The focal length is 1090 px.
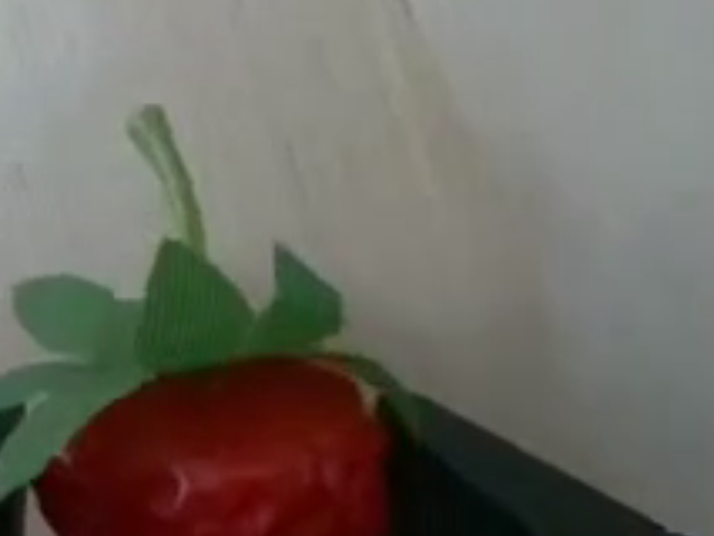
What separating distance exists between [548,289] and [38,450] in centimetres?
5.7

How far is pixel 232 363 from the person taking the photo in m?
0.10

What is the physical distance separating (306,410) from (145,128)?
0.04m

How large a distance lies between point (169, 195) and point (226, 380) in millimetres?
27

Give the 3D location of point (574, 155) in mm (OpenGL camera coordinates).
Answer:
(22, 12, -122)

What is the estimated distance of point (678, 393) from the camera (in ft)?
0.40

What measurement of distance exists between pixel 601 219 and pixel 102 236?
0.05 metres

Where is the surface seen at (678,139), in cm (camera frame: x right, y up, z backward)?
(3.3, 1.4, -12.4)

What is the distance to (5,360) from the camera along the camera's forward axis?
109 millimetres

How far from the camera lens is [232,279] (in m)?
0.11

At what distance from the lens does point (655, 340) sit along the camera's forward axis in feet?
0.40

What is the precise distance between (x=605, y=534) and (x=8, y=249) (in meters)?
0.07

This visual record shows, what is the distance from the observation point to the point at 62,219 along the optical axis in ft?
0.37

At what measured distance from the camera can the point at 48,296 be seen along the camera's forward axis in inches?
4.35

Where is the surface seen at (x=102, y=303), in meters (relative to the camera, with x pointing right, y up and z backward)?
(-0.027, -0.004, -0.111)

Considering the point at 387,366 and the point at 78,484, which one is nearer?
the point at 78,484

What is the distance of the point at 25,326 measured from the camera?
4.32 inches

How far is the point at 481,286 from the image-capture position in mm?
119

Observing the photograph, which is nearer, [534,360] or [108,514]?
[108,514]
